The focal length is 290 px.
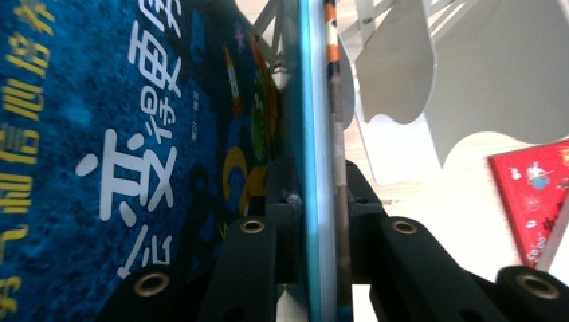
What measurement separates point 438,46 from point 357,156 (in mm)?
144

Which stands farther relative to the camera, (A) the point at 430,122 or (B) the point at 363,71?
(A) the point at 430,122

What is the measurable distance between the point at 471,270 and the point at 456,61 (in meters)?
0.231

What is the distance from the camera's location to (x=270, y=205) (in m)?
0.080

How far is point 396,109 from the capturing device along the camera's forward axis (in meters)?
0.265

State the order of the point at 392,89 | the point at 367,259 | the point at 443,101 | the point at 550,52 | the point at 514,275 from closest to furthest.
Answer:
the point at 514,275 < the point at 367,259 < the point at 550,52 < the point at 392,89 < the point at 443,101

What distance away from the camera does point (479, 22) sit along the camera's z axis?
255 mm

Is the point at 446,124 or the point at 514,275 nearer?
the point at 514,275

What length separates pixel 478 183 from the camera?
348mm

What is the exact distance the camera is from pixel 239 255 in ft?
0.204

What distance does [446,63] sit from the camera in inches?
11.94

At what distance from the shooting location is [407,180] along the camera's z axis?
1.112ft

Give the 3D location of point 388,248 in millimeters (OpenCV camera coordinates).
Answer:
(23, 20, 66)

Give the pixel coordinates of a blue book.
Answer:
[134, 134]

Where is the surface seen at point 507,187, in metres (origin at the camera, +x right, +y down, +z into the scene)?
(0.262, 0.030, 0.339)

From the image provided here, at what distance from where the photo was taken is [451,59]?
29.5 cm

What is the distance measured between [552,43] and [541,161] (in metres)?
0.208

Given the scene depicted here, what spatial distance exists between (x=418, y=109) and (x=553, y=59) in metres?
0.094
